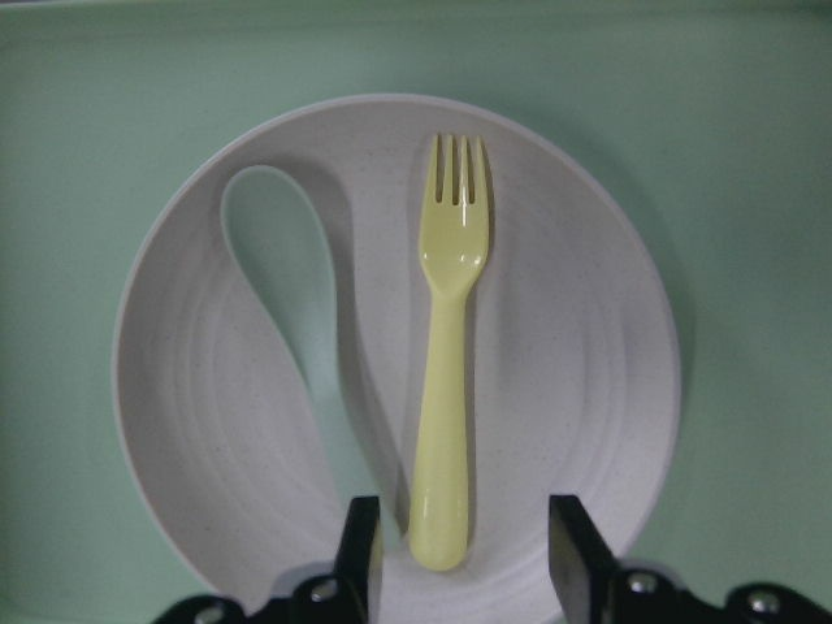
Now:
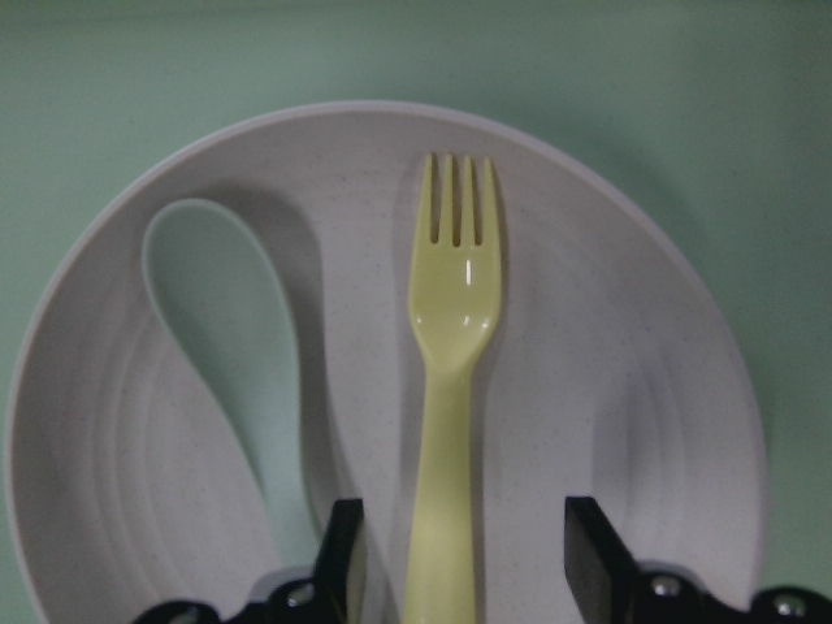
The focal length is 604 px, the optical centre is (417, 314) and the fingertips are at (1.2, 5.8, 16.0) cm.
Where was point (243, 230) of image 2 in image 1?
[297, 190]
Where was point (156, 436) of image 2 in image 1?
[222, 353]
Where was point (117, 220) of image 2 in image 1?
[204, 181]
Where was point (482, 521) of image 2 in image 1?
[474, 417]
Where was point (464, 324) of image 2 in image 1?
[461, 261]
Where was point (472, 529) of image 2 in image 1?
[466, 423]
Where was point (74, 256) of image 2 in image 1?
[171, 208]
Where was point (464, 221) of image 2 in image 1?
[461, 186]
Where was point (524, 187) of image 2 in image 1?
[506, 160]
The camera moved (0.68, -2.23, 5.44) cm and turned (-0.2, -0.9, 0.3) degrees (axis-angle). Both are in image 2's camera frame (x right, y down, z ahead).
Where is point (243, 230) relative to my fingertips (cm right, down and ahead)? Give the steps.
Match in image 1: (297, 190)
Lens distortion: small
Without the rotation = (297, 190) rotated by (0.2, 0.9, -0.3) degrees = (306, 189)
Shift in x = 306 - 243 = 63 px
Pixels from centre = 306 - 417 = -111 px
Depth = (focal length * move right - pixels from centre * move ahead) / shift = (604 * 0.68 - (-111) * 5.44) / 63 = (410.72 - (-603.84)) / 63 = 1014.56 / 63 = 16.1 cm
Right of the camera = (x - centre x) * depth / focal length = (243 - 417) * 16.1 / 604 = -4.6 cm
Down from the camera = (y - centre y) * depth / focal length = (230 - 314) * 16.1 / 604 = -2.2 cm
From the fingertips = (right, down, depth) - fingertips = (-4.6, -2.2, 16.1) - (1.2, 5.8, 16.0) = (-5.8, -8.0, 0.1) cm
Between the fingers? no
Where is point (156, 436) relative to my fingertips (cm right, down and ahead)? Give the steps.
Match in image 1: (222, 353)
Lens distortion: small
Without the rotation = (222, 353) rotated by (0.2, 0.9, -0.3) degrees = (233, 352)
Shift in y = 352 - 436 = -84 px
Pixels from centre = 352 - 314 = 38 px
Depth = (focal length * move down - pixels from centre * move ahead) / shift = (604 * (-2.23) - 38 * 5.44) / (-84) = (-1346.92 - 206.72) / (-84) = -1553.64 / (-84) = 18.5 cm
Right of the camera = (x - centre x) * depth / focal length = (156 - 417) * 18.5 / 604 = -8.0 cm
Down from the camera = (y - centre y) * depth / focal length = (436 - 314) * 18.5 / 604 = 3.7 cm
From the fingertips = (right, down, depth) - fingertips = (-8.0, 3.7, 18.5) - (1.2, 5.8, 16.0) = (-9.2, -2.1, 2.5) cm
Between the fingers? no
